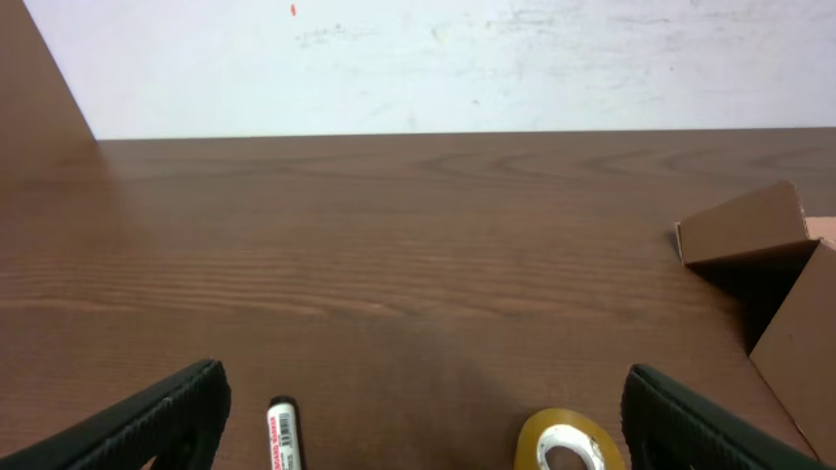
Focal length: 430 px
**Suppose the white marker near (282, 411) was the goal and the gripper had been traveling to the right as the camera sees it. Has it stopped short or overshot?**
overshot

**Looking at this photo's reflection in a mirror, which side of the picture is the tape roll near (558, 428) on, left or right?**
left

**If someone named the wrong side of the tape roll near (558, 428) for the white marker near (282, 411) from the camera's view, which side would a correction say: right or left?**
left

